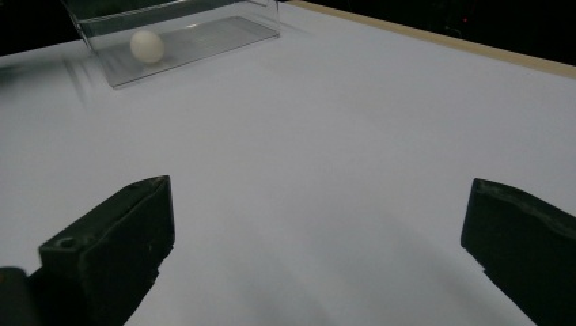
Going by the picture, should the ball be shifted right or left to make it more off-centre? left
Was the camera aimed too far left to have the ball centred? no
